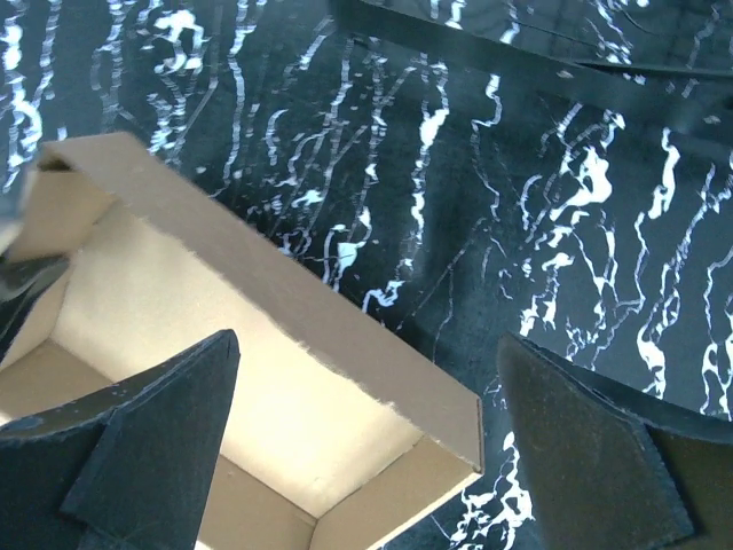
**Question:** Given 80cm, is the spot at 459,290 nearer the camera than that?
**Answer:** yes

**Question:** How far away does the spot at 206,25 sit from the point where this was shot?
**Answer:** Roughly 31.2cm from the viewpoint.

**Question:** Depth to the spot at 199,267, please.
**Answer:** I'd estimate 28.2cm.

**Question:** Figure out whether the spot at 72,269 or the spot at 534,482 is nearer the camera.
**Answer:** The spot at 534,482.

**Question:** Q: distance between the spot at 534,482 and the spot at 222,482?
**Answer:** They're about 27.7cm apart.

**Question:** What's the distance from my viewpoint to the spot at 527,256?
**Answer:** Approximately 33.2cm.

**Question:** How far is the spot at 199,267 located from the spot at 459,290?
**Answer:** About 18.3cm, straight-line.

